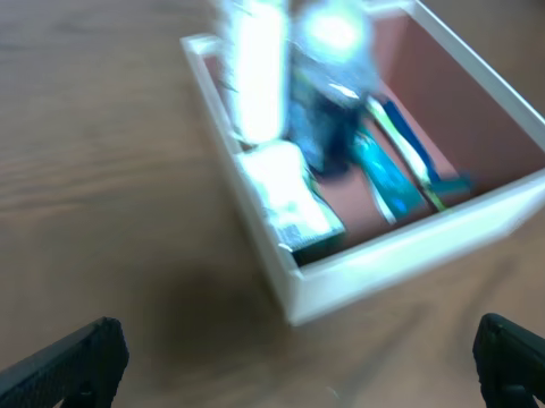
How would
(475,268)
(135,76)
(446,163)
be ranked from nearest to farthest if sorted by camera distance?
(475,268)
(446,163)
(135,76)

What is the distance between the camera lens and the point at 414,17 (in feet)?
0.962

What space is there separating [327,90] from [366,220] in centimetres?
11.0

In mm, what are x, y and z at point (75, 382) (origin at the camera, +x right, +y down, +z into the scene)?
(-40, 37, 77)

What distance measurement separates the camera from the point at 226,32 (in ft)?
0.730

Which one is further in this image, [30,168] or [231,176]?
[30,168]

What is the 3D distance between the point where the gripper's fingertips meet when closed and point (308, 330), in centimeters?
16.1

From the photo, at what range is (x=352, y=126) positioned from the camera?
0.254 meters

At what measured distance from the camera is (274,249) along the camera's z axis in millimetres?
199

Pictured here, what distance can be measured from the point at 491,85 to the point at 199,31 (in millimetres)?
312

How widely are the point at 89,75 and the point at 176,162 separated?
0.151 m

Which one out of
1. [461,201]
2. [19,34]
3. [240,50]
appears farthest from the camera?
[19,34]

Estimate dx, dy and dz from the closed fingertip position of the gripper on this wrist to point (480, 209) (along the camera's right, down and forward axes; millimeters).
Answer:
(109, -31, 98)

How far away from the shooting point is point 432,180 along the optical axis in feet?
0.972

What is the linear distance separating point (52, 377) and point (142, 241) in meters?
0.220

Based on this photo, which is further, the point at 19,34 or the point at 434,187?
the point at 19,34

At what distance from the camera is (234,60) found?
0.231m

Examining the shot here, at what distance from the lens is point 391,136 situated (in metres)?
0.323

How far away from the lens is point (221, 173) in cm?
31.5

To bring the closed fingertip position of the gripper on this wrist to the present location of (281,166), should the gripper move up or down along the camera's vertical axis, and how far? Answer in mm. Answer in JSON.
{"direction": "up", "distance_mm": 62}

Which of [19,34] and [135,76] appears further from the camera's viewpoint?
[19,34]

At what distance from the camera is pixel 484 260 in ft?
0.891

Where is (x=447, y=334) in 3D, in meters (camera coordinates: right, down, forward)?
(0.120, 0.089, 0.243)

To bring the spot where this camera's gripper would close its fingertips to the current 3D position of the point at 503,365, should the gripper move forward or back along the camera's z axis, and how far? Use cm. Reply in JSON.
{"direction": "back", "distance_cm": 2.7}

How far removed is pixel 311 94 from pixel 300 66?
0.019 m

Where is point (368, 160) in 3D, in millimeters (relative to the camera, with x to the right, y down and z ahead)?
(79, -36, 298)

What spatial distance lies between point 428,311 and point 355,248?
0.066 meters
